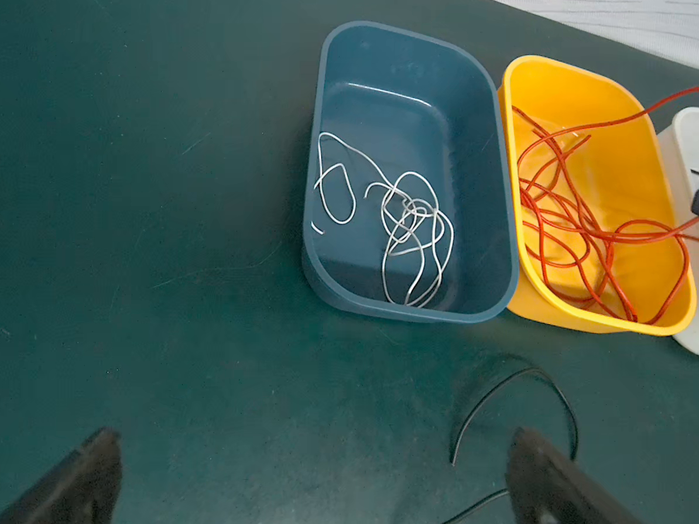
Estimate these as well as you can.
Query: Is the gap between the fingertips and the blue plastic tub near (x=406, y=98) smaller than 70 centimeters?
Result: Yep
